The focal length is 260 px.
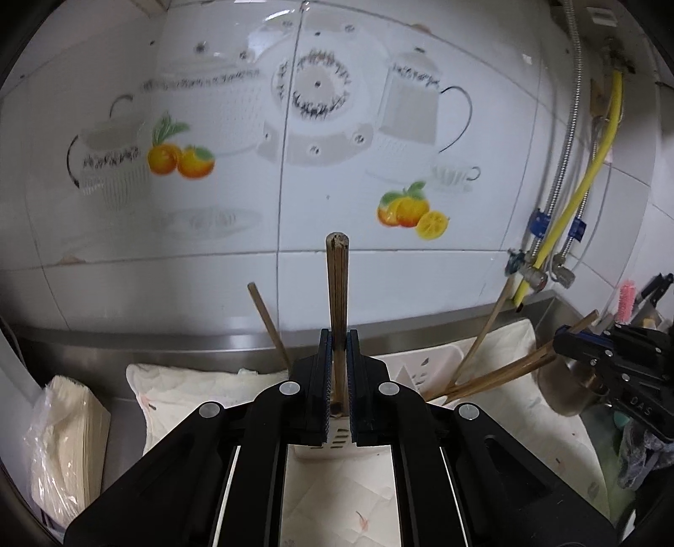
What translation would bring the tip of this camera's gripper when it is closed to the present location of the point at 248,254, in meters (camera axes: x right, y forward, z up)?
(-0.090, 0.115, 0.052)

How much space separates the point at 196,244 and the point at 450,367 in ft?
1.027

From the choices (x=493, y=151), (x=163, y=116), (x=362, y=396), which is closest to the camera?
(x=362, y=396)

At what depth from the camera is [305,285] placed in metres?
0.285

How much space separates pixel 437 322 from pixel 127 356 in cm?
42.9

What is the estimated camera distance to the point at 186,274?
0.235 meters

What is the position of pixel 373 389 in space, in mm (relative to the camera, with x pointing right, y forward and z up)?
(12, 81, -40)

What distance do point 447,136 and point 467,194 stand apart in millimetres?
80

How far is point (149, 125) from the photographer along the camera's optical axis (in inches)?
5.88

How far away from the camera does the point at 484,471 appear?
41 mm

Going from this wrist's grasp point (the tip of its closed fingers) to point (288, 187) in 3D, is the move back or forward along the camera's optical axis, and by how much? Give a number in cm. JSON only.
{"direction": "forward", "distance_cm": 9.2}

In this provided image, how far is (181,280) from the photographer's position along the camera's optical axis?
237mm

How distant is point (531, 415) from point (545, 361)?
10.94 inches

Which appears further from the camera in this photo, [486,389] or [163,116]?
[486,389]

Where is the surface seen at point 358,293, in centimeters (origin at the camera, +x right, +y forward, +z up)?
(2.3, 31.3, -2.6)

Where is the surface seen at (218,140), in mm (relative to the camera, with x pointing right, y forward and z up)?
(-101, 180, 110)

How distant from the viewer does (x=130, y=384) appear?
225 mm

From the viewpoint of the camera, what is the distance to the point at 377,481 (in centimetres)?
24.3

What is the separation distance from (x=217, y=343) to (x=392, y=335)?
0.224 m

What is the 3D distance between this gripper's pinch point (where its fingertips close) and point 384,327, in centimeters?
22.6

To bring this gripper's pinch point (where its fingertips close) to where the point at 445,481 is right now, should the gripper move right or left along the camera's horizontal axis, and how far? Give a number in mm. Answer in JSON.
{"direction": "right", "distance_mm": 24}

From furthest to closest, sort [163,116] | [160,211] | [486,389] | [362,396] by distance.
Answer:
[486,389] > [160,211] > [163,116] > [362,396]

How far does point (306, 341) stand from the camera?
0.303m

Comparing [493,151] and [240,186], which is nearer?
[240,186]

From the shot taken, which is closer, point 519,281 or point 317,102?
point 317,102

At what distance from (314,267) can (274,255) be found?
0.045m

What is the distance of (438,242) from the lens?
306 millimetres
